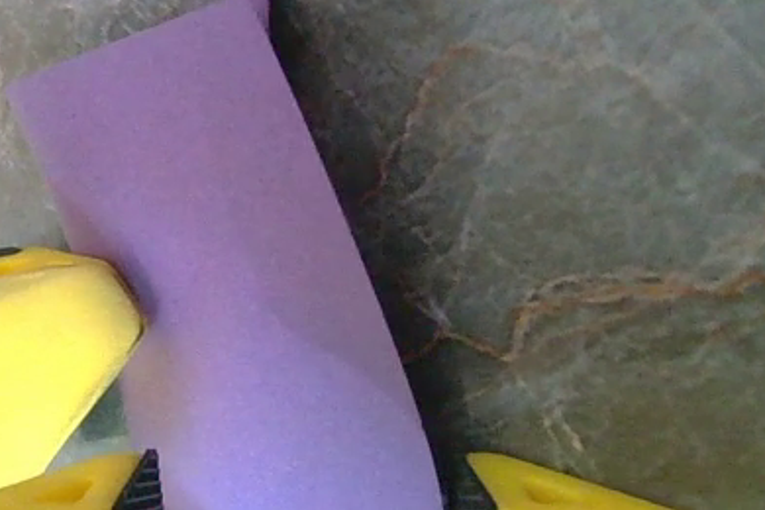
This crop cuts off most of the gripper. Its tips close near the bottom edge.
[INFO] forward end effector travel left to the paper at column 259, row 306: 2.2 centimeters
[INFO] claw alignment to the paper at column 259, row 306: 0.7 centimeters left; 1.2 centimeters up
